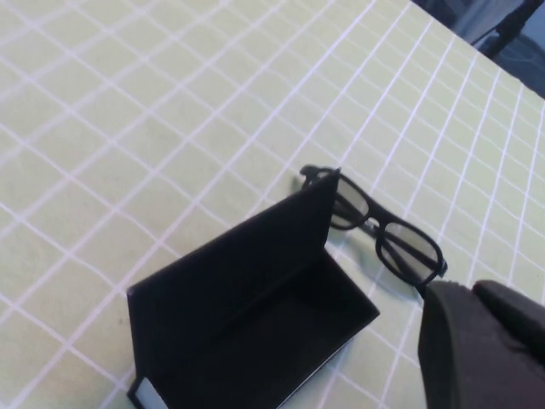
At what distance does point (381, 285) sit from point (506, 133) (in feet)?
1.085

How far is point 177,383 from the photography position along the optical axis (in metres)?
0.300

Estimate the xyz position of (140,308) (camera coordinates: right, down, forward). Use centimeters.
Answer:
(-6.5, 4.9, 26.0)

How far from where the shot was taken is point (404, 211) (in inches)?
19.34

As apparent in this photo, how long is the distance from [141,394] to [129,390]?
0.013 m

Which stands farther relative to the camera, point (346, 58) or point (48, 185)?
point (346, 58)

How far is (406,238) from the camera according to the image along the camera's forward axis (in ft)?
1.506

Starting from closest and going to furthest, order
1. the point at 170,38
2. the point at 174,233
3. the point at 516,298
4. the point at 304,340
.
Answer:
the point at 516,298 → the point at 304,340 → the point at 174,233 → the point at 170,38

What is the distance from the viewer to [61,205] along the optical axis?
1.171ft

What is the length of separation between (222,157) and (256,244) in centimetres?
14.0

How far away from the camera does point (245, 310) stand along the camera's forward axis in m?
0.340

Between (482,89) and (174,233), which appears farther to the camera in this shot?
(482,89)

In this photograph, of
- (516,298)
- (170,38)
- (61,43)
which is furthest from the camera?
(170,38)

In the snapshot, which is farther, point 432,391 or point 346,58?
point 346,58

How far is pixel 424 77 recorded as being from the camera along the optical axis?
0.637m

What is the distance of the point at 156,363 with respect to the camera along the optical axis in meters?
0.291

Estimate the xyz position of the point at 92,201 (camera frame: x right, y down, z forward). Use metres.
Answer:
(-0.126, -0.007, 0.366)

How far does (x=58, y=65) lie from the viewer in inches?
16.62

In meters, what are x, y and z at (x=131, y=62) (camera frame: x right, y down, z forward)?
(-0.121, -0.131, 0.455)

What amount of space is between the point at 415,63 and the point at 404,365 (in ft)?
1.314

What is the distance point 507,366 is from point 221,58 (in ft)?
1.530

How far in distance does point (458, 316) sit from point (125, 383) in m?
0.260

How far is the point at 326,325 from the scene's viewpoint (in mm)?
357
